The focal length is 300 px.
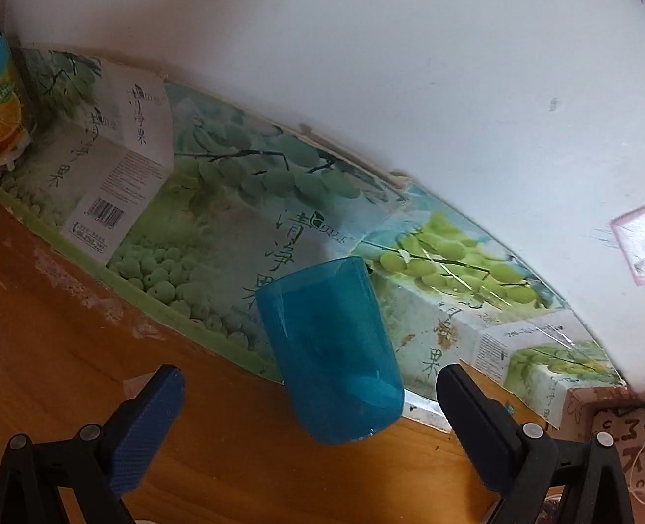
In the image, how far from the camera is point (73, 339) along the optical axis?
14.9cm

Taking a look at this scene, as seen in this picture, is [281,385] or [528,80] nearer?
[528,80]

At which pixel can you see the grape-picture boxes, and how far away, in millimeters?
(219, 228), 211 millimeters

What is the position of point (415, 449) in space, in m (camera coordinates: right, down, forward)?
(0.077, 0.149, 0.201)

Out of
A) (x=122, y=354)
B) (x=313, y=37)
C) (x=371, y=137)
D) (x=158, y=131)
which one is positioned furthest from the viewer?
(x=158, y=131)

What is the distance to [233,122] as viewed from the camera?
15.3cm

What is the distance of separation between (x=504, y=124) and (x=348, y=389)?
0.490 feet

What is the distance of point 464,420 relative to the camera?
0.275 feet

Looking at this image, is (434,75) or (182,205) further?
(182,205)

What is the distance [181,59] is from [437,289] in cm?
23.9

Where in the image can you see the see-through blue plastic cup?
(332, 350)

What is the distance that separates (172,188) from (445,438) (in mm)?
305

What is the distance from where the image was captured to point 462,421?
0.085 metres

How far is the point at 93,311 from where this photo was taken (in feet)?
0.529

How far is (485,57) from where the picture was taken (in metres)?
0.079

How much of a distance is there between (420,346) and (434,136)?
0.557 feet

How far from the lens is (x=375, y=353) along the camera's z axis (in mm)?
159

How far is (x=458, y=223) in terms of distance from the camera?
6.20 inches

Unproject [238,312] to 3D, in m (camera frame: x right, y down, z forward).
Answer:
(-0.057, 0.034, 0.195)

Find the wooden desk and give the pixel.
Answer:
(38, 345)
